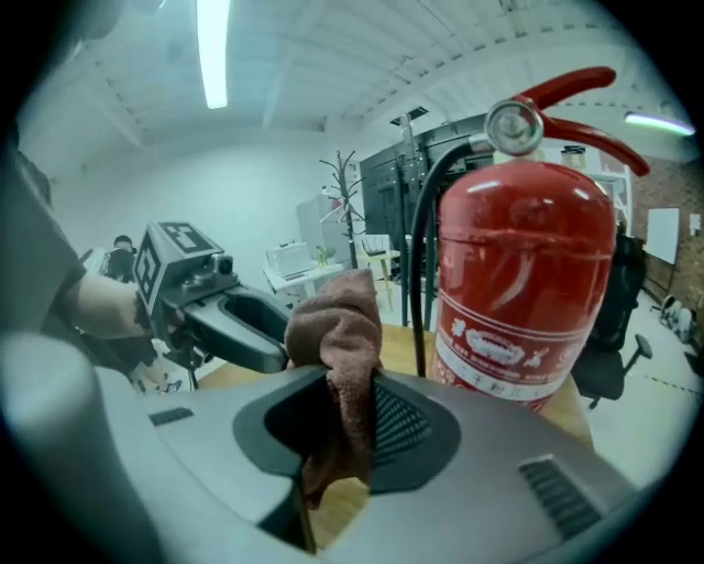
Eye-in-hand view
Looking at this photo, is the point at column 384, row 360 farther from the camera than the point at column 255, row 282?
no
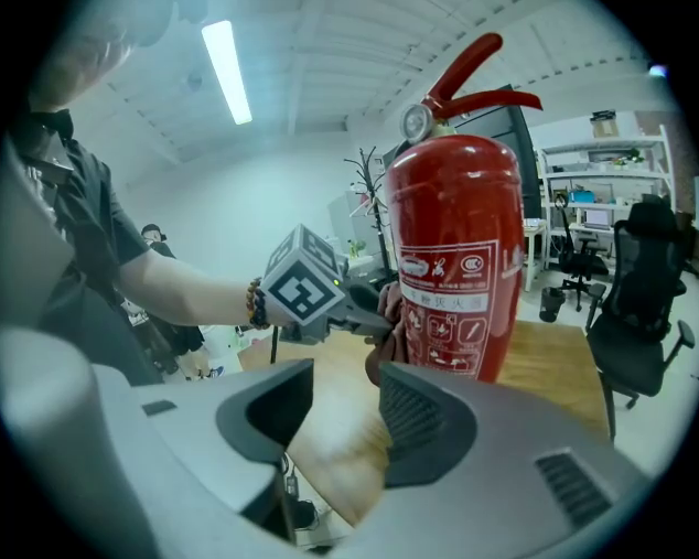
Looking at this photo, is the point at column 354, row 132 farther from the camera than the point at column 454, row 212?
yes
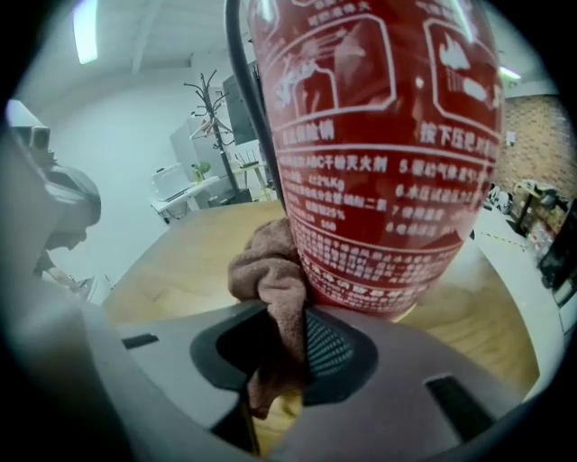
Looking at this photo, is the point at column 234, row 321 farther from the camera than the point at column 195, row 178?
no
